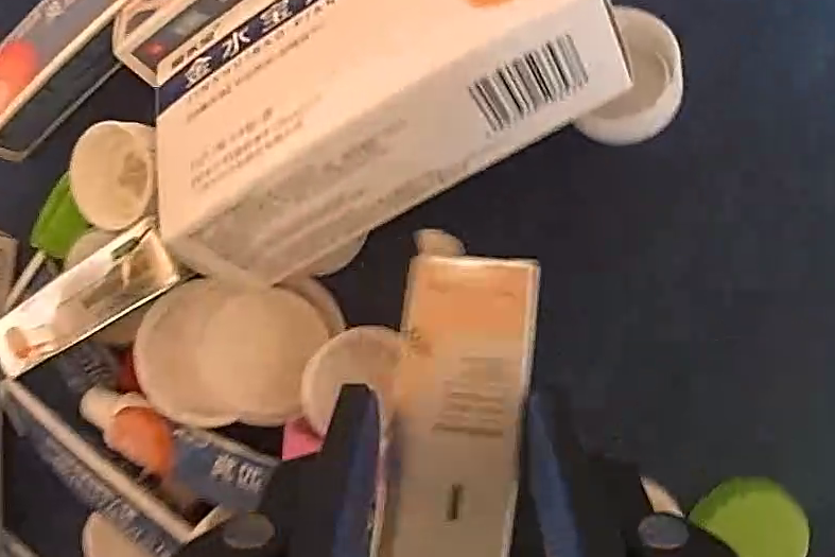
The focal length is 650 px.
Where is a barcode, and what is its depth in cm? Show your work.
Position in the image: (543, 76)
Endpoints: (481, 109), (578, 57)
Span in pixels = √((578 − 481)² + (109 − 57)²) = 110 px
Real span ≈ 2.3 cm
Depth = focal length × real span ÷ span in pixels = 650 × 2.3 ÷ 110 = 13.6 cm
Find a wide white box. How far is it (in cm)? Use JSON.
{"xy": [431, 44], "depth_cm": 12.4}
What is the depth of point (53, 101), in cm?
20.1
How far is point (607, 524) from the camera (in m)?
0.079
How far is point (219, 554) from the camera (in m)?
0.073
